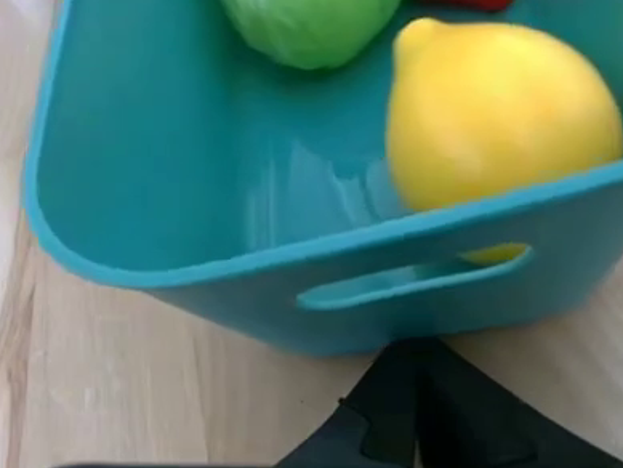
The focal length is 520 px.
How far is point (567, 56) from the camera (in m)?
0.09
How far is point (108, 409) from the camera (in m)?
0.12
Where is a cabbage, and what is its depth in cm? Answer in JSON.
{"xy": [306, 20], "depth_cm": 13.9}
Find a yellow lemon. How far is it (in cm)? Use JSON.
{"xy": [503, 111], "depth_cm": 8.8}
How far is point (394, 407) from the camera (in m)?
0.07
